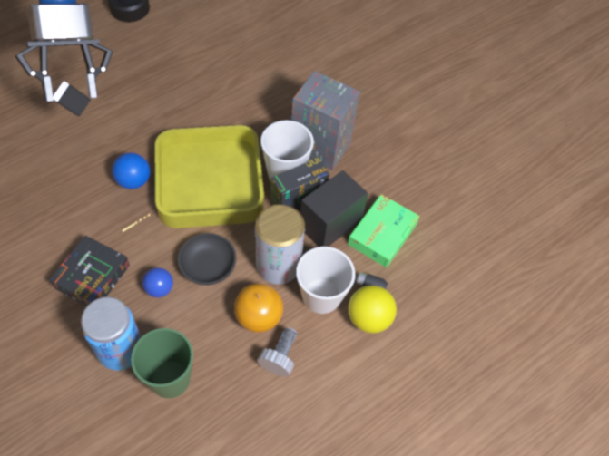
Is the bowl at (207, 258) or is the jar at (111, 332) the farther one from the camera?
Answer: bowl
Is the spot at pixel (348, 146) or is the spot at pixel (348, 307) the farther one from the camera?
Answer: spot at pixel (348, 146)
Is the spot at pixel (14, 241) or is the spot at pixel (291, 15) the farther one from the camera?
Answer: spot at pixel (291, 15)
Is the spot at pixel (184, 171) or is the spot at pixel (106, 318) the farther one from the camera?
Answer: spot at pixel (184, 171)
